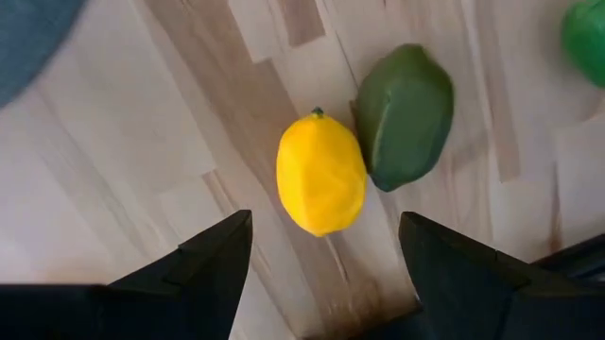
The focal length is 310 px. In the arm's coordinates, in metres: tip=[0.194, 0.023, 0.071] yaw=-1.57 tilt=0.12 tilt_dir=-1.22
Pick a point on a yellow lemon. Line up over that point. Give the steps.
Yellow lemon: pixel (321, 175)
Spot straight below the gripper: (314, 183)
Gap right in the image ~ 0.004 m
Gap up in the image ~ 0.004 m
Image right, in the arm's axes = (cos(yaw), sin(yaw)) = (cos(-1.57), sin(-1.57)) = (0.001, -1.000)
Image up, in the arm's axes = (-sin(yaw), cos(yaw)) = (1.000, 0.001)
Move = gap right * image right + gap up * image up = 0.004 * (0.001, -1.000) + 0.004 * (1.000, 0.001) = (0.004, -0.004) m
Target = tip + move = (0.194, 0.023) + (0.004, -0.004) = (0.198, 0.019) m
Length of the move = sqrt(0.004**2 + (-0.004)**2) = 0.006 m
Lined up to begin with (within 0.02 m)? 0.006 < 0.02, so yes
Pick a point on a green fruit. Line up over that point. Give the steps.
Green fruit: pixel (404, 115)
Spot straight below the gripper: (314, 183)
Gap right in the image ~ 0.045 m
Gap up in the image ~ 0.033 m
Image right, in the arm's axes = (cos(yaw), sin(yaw)) = (cos(-1.57), sin(-1.57)) = (0.001, -1.000)
Image up, in the arm's axes = (-sin(yaw), cos(yaw)) = (1.000, 0.001)
Move = gap right * image right + gap up * image up = 0.045 * (0.001, -1.000) + 0.033 * (1.000, 0.001) = (0.033, -0.045) m
Target = tip + move = (0.194, 0.023) + (0.033, -0.045) = (0.227, -0.022) m
Length of the move = sqrt(0.033**2 + (-0.045)**2) = 0.056 m
Lined up to begin with (within 0.02 m)? 0.056 >= 0.02, so no
